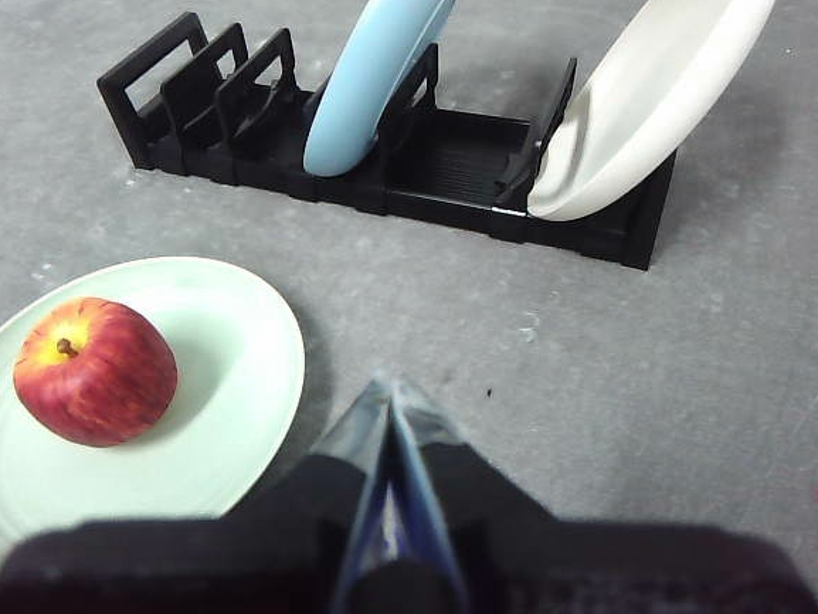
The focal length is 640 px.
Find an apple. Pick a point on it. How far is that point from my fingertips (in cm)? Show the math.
Where the fingertips would meet: at (390, 395), depth ≈ 13.4 cm
Apple: at (94, 366), depth ≈ 29.9 cm
Forward = object depth − fingertip depth = 29.9 − 13.4 = 16.5 cm
Right of the fingertips ≈ -13.8 cm
Down from the fingertips ≈ 1.8 cm
Distance = √(forward² + right² + down²) = √(16.5² + (-13.8)² + 1.8²) = 21.6 cm
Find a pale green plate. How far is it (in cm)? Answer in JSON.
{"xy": [9, 479], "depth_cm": 32.8}
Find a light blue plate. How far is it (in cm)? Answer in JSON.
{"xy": [406, 12], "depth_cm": 33.0}
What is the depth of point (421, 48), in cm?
42.0
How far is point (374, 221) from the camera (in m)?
0.45
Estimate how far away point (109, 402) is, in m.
0.30
